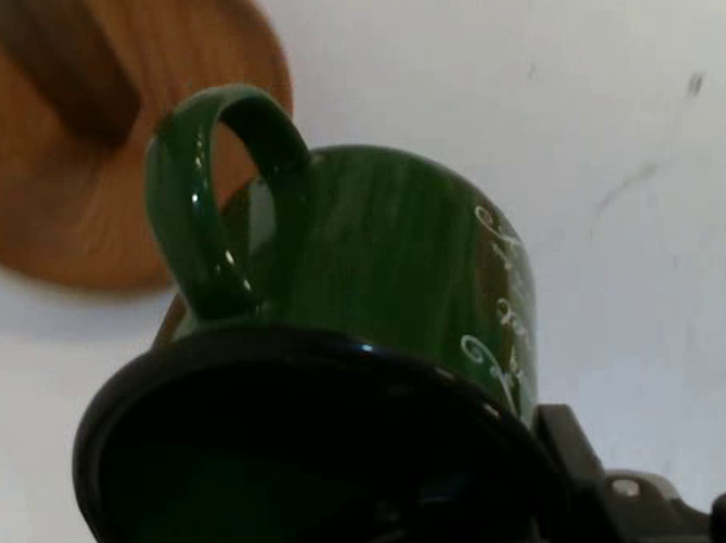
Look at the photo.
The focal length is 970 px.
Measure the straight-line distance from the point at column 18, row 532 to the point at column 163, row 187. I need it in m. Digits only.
0.266
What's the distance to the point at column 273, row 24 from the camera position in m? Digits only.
0.409
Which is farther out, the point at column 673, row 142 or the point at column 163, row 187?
point at column 673, row 142
